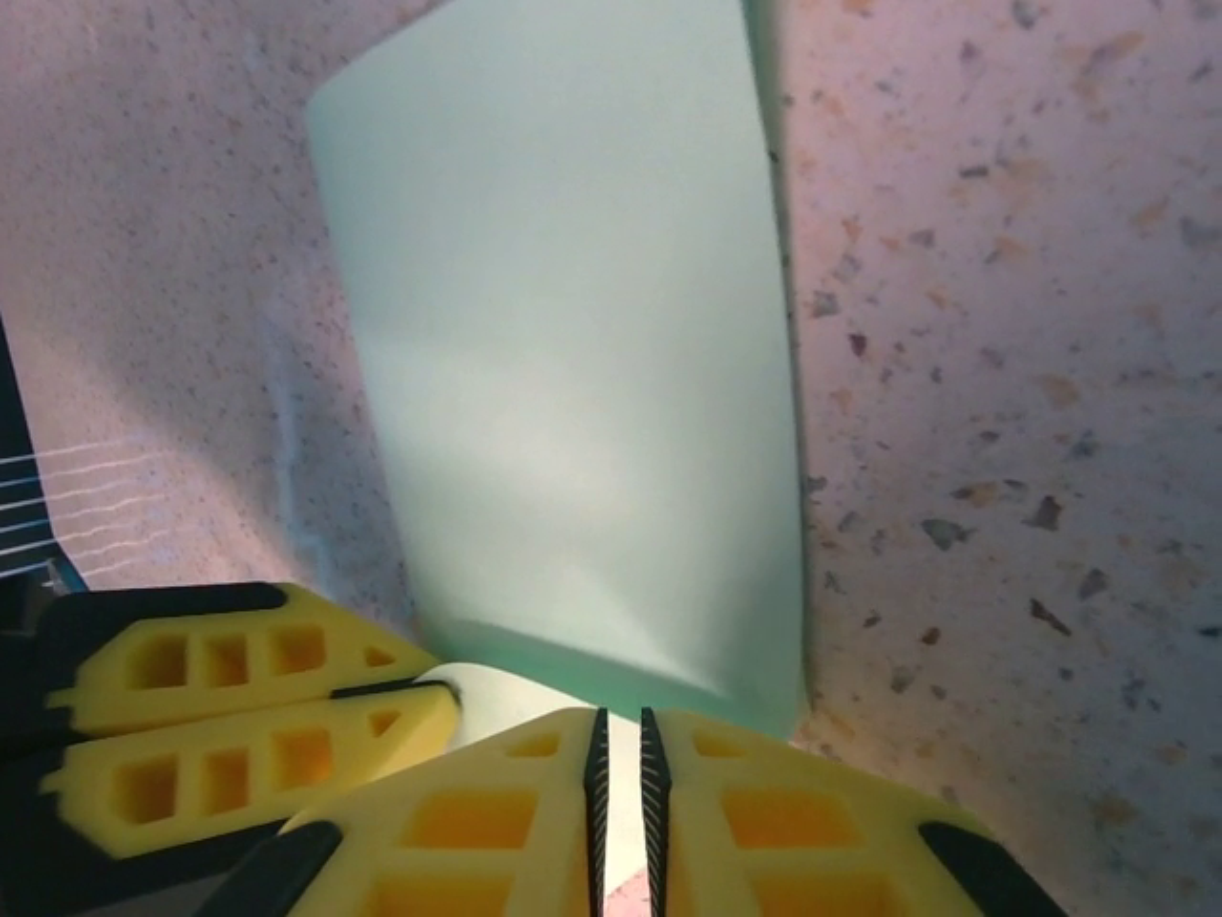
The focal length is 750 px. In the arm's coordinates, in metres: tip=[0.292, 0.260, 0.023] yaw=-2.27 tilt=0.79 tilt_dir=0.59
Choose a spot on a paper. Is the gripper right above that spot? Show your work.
Paper: at (541, 167)
Where the gripper would land: (708, 689)
Offset right in the picture ≈ -0.030 m
Offset up in the picture ≈ 0.071 m
Picture right, in the arm's axes = (cos(yaw), sin(yaw)) = (cos(-2.27), sin(-2.27)) = (-0.644, -0.765)
Picture up, in the arm's axes = (-sin(yaw), cos(yaw)) = (0.765, -0.644)
Move = offset right · picture right + offset up · picture up = -0.030 · (-0.644, -0.765) + 0.071 · (0.765, -0.644) = (0.074, -0.023) m
New position = tip + move = (0.292, 0.260) + (0.074, -0.023) = (0.366, 0.237) m
Length of the move = √(0.074² + (-0.023)²) = 0.077 m
Lined up (within 0.02 m)? 0.077 ≥ 0.02, so no
